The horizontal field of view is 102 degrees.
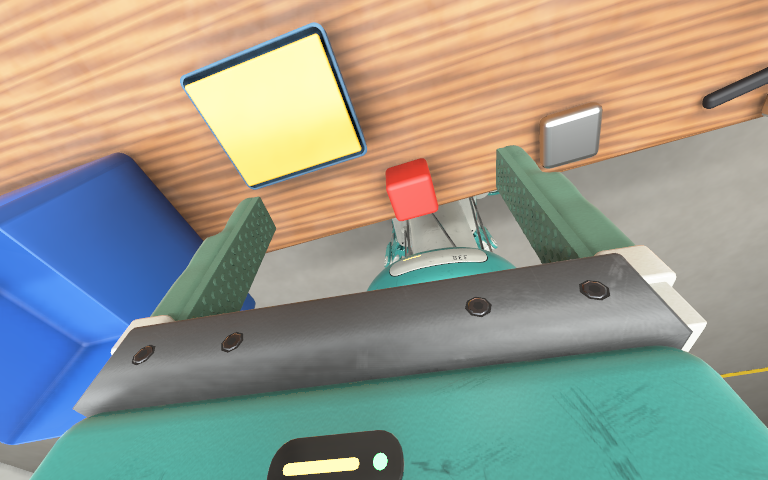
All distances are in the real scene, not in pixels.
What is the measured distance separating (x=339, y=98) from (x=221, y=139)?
0.407 feet

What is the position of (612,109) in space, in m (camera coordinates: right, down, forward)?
(0.244, -0.140, 0.336)

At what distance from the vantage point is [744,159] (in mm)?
1291

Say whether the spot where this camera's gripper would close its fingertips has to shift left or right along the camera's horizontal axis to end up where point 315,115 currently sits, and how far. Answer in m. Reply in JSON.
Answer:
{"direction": "left", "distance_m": 0.061}

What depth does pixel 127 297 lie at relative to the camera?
301 mm

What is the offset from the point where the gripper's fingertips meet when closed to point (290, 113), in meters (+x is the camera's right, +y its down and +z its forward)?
(-0.084, -0.095, 0.142)

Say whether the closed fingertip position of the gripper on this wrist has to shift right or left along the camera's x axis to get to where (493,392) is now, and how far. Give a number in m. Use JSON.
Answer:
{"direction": "right", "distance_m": 0.019}

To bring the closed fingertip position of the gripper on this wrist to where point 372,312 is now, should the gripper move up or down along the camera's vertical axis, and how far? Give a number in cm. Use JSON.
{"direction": "down", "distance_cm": 3.8}

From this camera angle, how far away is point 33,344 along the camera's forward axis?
1.658ft

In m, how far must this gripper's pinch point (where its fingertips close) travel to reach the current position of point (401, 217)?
0.208

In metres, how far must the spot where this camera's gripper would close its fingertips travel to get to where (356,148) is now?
0.179

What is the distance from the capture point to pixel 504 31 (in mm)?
292

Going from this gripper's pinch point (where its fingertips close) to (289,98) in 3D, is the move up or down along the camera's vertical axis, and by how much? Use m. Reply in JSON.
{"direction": "up", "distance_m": 0.105}

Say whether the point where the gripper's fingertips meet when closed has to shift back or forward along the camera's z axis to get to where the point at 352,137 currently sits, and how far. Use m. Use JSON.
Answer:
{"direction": "forward", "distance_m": 0.157}

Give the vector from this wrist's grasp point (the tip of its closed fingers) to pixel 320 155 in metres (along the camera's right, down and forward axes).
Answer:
(-0.061, -0.062, 0.168)

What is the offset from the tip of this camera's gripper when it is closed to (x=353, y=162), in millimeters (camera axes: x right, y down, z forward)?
(-33, -68, 218)

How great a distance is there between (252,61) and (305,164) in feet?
0.323

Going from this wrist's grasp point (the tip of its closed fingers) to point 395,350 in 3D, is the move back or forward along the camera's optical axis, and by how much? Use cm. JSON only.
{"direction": "back", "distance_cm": 9.5}

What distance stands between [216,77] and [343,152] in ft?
0.411

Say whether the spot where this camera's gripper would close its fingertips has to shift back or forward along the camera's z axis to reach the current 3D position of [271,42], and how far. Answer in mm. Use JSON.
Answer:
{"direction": "forward", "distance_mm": 113}
